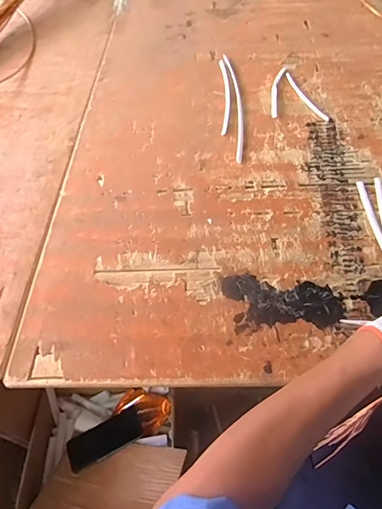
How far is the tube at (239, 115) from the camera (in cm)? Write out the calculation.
Edges: (226, 55), (240, 163)
True size parallel to the image plane ≈ 21.9 cm
Size in the image = √((240 - 226)² + (163 - 55)²) = 109 px
Focal length ≈ 410 px
Distance from the camera = focal length · true size / size in the image = 410 · 21.9 / 109 = 82.4 cm
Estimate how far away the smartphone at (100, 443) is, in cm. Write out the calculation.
Edges: (68, 458), (140, 419)
True size parallel to the image plane ≈ 18.8 cm
Size in the image = √((140 - 68)² + (458 - 419)²) = 82 px
Distance from the camera = focal length · true size / size in the image = 410 · 18.8 / 82 = 94.0 cm
